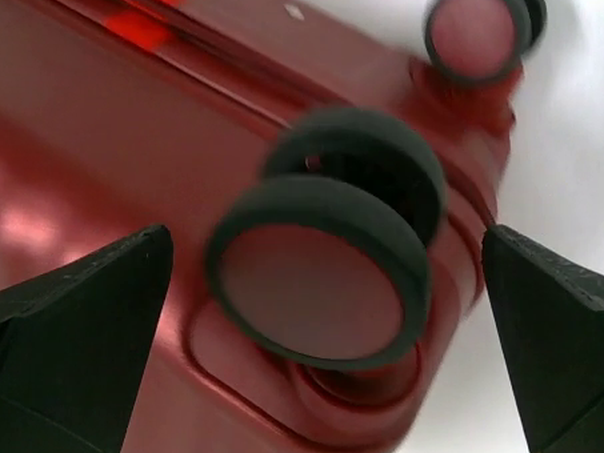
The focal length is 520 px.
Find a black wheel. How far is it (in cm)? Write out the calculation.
Pixel: (484, 21)
Endpoints: (426, 42), (546, 17)
Size in pixels = sqrt((546 - 426)^2 + (42 - 17)^2) = 123 px
Actual size: about 6.7 cm
Depth = focal length * actual size / size in pixels = 520 * 6.7 / 123 = 28.3 cm
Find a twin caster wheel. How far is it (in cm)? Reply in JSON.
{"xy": [319, 271], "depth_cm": 14.3}
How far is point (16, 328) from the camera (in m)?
0.08
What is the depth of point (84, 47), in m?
0.24
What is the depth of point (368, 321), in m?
0.14
